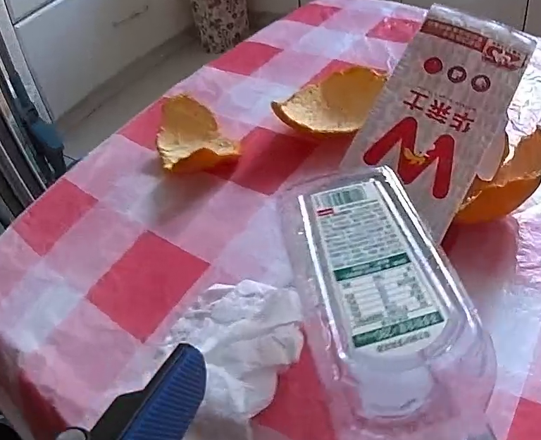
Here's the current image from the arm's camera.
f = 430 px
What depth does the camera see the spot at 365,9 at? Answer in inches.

17.4 inches

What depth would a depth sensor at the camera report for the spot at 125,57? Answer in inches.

51.9 inches

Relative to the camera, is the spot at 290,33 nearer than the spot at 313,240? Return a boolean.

false

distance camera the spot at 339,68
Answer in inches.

13.9 inches

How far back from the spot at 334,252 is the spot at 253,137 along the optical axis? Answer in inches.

6.0 inches

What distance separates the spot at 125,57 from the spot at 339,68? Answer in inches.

46.5 inches

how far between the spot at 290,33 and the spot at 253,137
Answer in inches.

7.1 inches

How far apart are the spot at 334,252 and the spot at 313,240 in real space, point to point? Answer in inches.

0.4 inches

